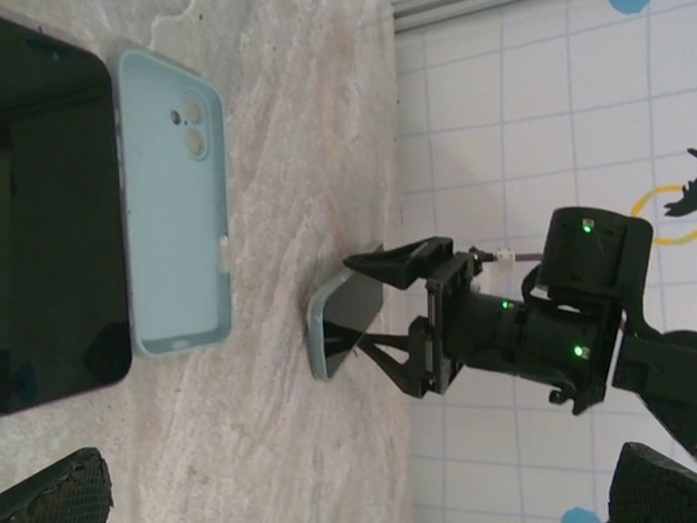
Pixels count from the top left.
**Question:** Can you confirm whether the bare dark phone is to the right of the gripper?
**Answer:** no

**Question:** Measured from the camera's view, what's the offset of the bare dark phone at (27, 212) from the empty light blue case at (174, 198) in left/right, up/down and forward/back? [cm]
**Answer:** left by 3cm, down by 2cm, back by 8cm

